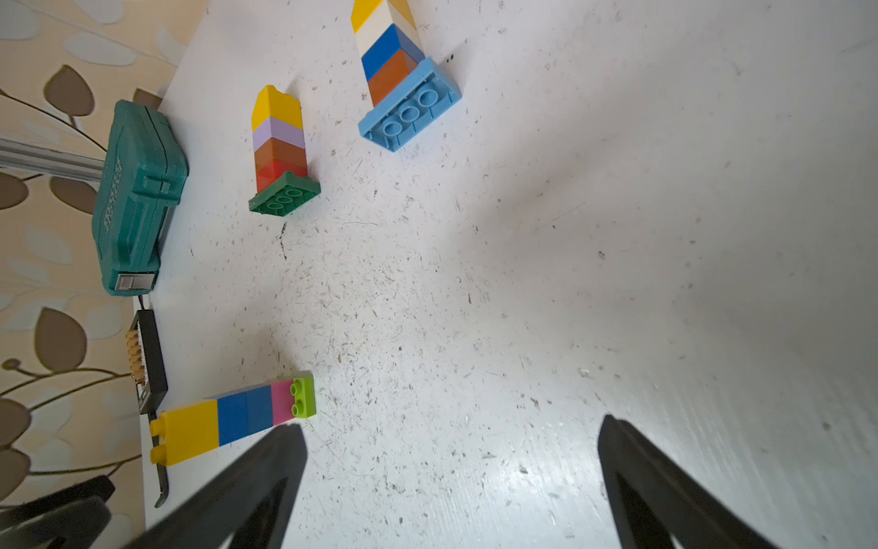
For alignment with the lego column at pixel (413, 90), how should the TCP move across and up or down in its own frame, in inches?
left: 0.9 inches, then up: 3.7 inches
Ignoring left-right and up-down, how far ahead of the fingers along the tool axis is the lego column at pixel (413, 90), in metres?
0.148 metres
